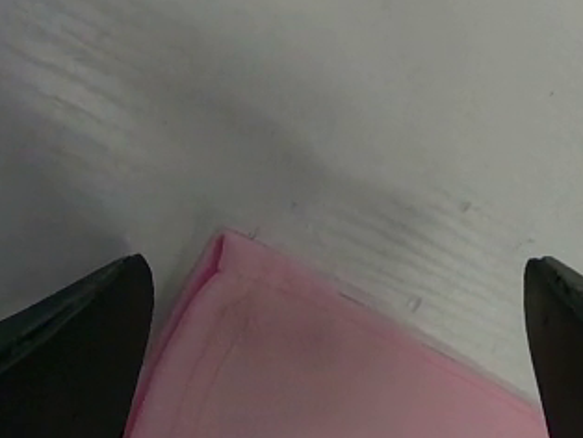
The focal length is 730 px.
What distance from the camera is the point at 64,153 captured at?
14.8 cm

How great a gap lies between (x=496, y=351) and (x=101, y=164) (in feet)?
0.402

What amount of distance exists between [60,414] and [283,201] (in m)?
0.075

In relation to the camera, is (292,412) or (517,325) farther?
(517,325)

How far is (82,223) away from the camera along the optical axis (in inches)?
6.02

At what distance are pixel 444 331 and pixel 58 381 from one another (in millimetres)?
116

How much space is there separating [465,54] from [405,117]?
0.075 feet

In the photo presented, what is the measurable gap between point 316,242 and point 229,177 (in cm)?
2.8

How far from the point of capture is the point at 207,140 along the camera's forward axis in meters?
0.159

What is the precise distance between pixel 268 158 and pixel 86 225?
0.135ft

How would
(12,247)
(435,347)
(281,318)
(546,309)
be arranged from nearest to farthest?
(546,309), (12,247), (281,318), (435,347)

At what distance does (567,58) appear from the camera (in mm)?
191

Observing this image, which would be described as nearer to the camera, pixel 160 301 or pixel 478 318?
pixel 160 301

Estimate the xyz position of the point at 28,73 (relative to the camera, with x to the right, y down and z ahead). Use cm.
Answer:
(-5.0, -2.8, 14.2)

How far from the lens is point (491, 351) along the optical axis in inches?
8.12

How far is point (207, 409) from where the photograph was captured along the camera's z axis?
0.573 feet

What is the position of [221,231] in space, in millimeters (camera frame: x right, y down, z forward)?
(-15, 2, 165)

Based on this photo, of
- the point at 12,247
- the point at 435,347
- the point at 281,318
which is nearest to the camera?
the point at 12,247

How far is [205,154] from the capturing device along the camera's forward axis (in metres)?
0.159

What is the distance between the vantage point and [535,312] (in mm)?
137

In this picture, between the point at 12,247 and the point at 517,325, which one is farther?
the point at 517,325

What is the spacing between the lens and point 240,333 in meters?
0.173

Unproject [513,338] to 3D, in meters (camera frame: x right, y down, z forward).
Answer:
(0.064, 0.035, 0.208)
